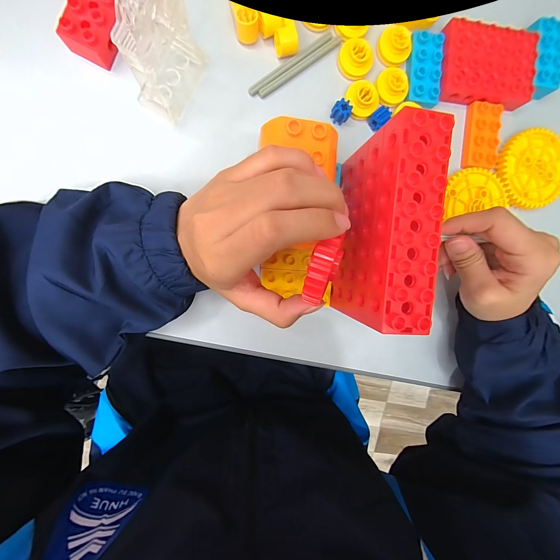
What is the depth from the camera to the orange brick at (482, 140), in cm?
26.4
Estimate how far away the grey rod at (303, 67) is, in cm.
23.5
